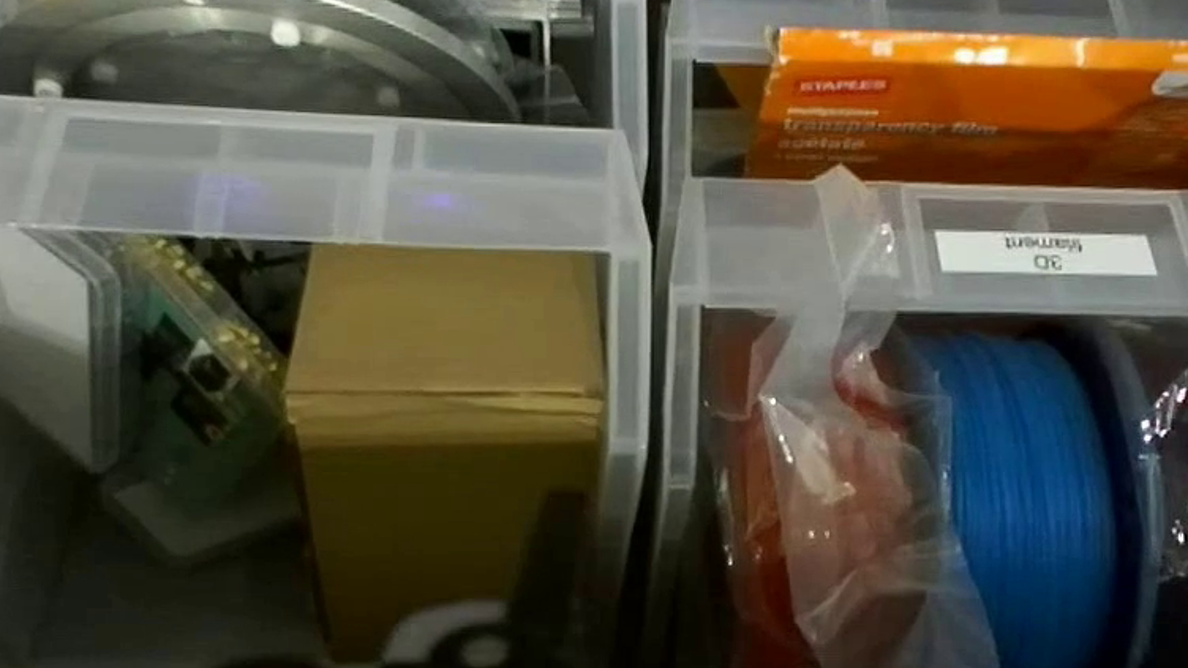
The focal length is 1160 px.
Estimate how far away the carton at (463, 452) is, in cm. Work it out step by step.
Physical size: about 9.6 cm
Endpoints: (297, 452), (601, 452)
Apparent size = 601 - 297 = 304 px
Distance from the camera = focal length * physical size / apparent size = 1160 * 9.6 / 304 = 36.6 cm
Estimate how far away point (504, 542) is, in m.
0.41
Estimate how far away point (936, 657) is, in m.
0.36
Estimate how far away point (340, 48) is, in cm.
40.7
